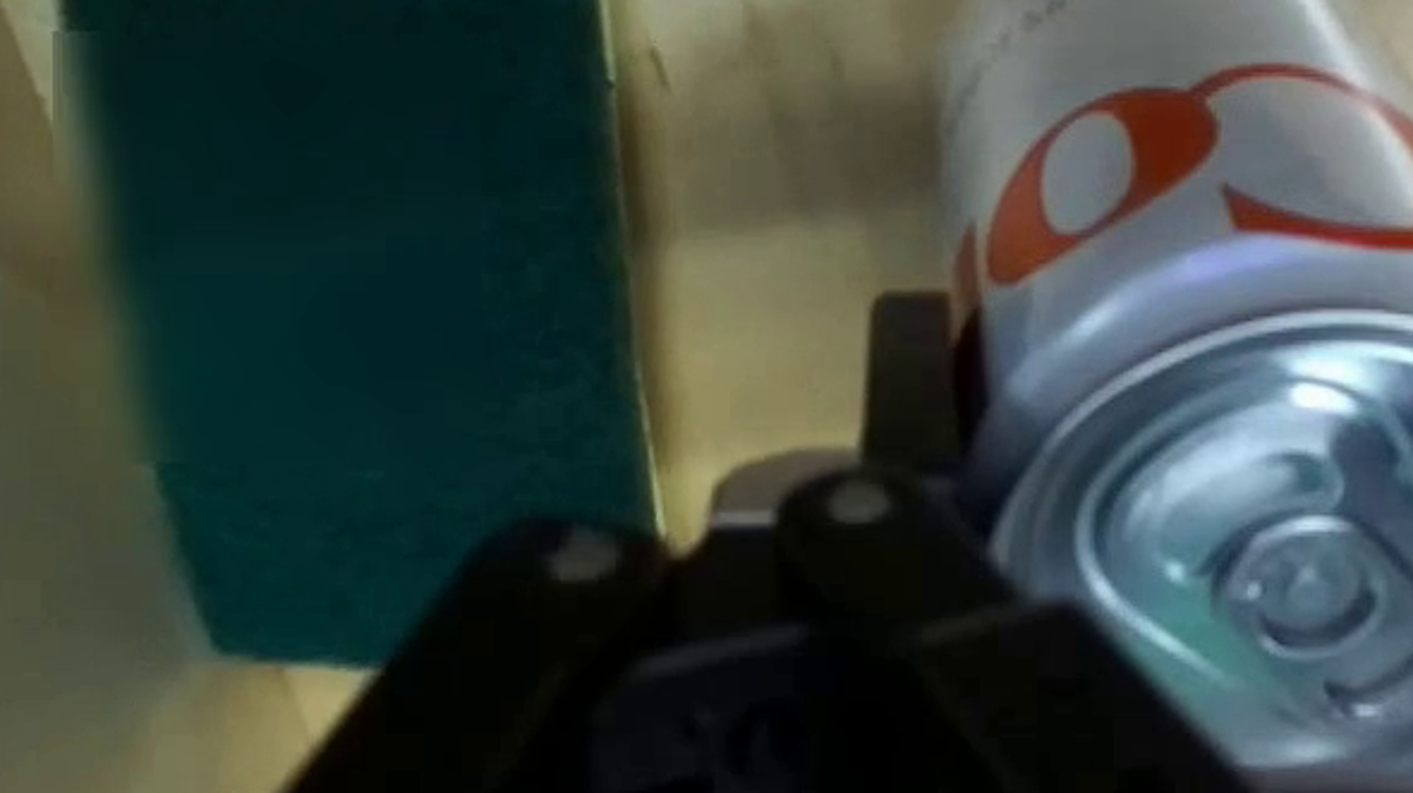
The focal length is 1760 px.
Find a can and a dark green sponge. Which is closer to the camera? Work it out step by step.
Can: pixel (1289, 451), depth: about 14.2 cm
Dark green sponge: pixel (341, 104), depth: about 24.6 cm
Comparison: 14.2 < 24.6
Closer to the camera: can
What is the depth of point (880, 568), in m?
0.116
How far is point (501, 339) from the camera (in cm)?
25.5
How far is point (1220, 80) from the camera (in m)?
0.167
